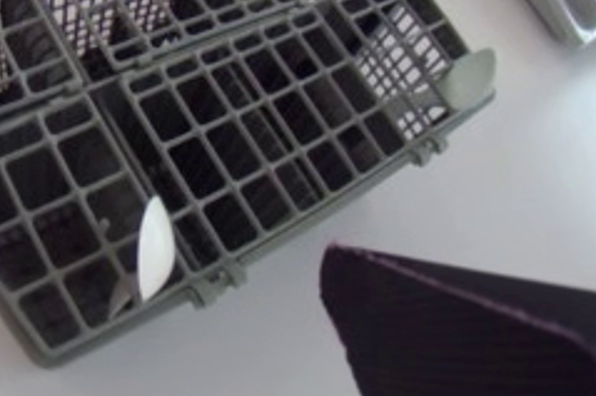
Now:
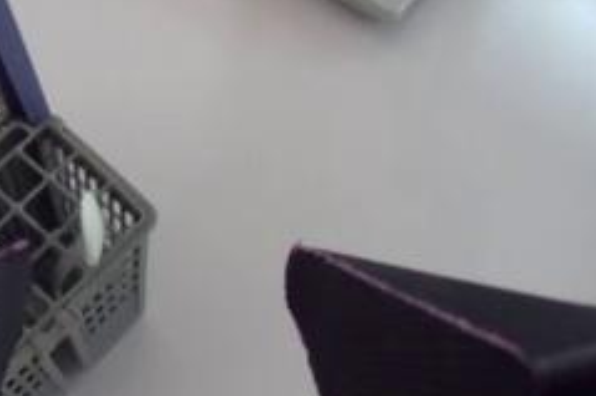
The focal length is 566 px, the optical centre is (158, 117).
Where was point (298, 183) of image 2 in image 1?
[491, 140]
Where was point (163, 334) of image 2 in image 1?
[375, 219]
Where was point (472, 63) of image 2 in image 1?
out of view
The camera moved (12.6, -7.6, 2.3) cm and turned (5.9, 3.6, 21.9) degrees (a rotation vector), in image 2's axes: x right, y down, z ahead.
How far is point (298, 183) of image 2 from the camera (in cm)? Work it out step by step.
Match in image 1: (491, 140)
Lens distortion: too large to triangulate
Depth ~ 35.4 cm
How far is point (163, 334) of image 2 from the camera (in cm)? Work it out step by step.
Match in image 1: (375, 219)
Lens distortion: too large to triangulate
Depth ~ 29.4 cm
